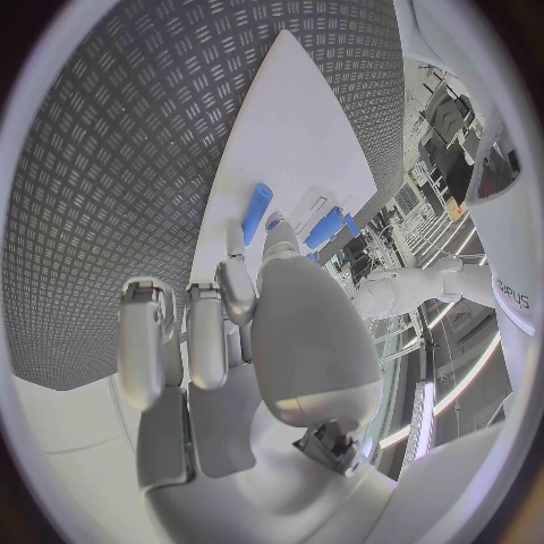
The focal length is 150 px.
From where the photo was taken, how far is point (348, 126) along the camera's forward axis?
0.108 metres

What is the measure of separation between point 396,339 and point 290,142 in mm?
2905

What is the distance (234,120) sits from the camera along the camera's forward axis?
0.070 m

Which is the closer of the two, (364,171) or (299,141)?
(299,141)

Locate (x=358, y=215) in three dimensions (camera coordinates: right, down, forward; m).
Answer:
(0.270, -0.131, 0.392)

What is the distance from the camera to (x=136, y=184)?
0.205 ft

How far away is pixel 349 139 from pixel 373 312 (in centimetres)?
35.9

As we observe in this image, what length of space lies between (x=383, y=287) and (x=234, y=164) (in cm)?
43.7

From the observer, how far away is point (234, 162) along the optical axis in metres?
0.088

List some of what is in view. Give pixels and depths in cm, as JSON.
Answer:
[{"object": "board", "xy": [295, 126], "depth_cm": 8.7}, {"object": "bar", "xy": [257, 209], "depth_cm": 11.2}]

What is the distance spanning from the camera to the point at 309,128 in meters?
0.094

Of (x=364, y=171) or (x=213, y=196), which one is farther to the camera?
(x=364, y=171)

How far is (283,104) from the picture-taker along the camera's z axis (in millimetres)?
72

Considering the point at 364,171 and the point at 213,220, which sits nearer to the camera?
the point at 213,220

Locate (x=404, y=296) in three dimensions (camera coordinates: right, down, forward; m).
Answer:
(0.380, 0.056, 0.321)

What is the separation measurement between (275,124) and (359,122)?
4.11 inches

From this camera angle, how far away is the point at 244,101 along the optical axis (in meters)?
0.062

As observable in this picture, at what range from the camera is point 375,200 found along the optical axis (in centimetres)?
36.9
